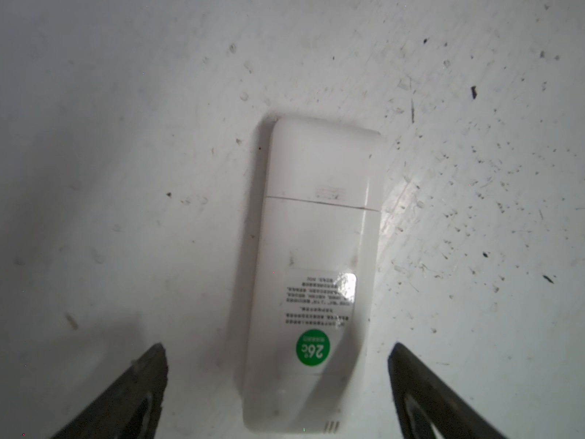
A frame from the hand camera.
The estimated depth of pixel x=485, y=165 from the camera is 140 millimetres.
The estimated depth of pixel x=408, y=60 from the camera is 129 millimetres.
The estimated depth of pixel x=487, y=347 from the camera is 145 millimetres.
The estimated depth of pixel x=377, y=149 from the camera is 110 millimetres.
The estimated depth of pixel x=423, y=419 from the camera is 82 millimetres.
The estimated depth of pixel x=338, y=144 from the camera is 106 millimetres.
